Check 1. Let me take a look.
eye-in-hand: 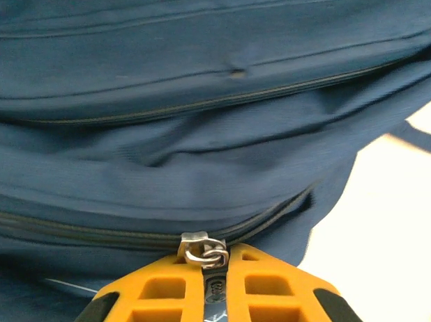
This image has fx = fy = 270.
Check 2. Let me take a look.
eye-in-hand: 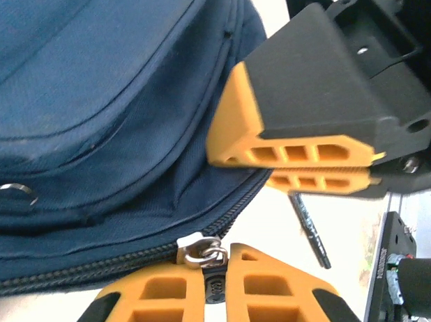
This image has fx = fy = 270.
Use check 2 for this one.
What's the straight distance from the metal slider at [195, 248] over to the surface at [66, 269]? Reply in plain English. As the crow flies, the metal slider at [195, 248] to the surface at [66, 269] is 38 millimeters.
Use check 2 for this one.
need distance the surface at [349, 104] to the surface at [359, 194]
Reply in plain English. Measured in 3D, the distance from the surface at [349, 104] to the surface at [359, 194] is 39 millimeters.
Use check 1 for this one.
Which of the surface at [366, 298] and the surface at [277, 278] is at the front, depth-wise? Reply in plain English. The surface at [366, 298] and the surface at [277, 278] differ in depth, and the closer of them is the surface at [277, 278].
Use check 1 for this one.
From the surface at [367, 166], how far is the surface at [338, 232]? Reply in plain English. Measured point to point, the surface at [367, 166] and the surface at [338, 232] are 72 millimeters apart.
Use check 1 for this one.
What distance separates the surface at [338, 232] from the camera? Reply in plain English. Relative to the camera, the surface at [338, 232] sits at a depth of 220 millimeters.
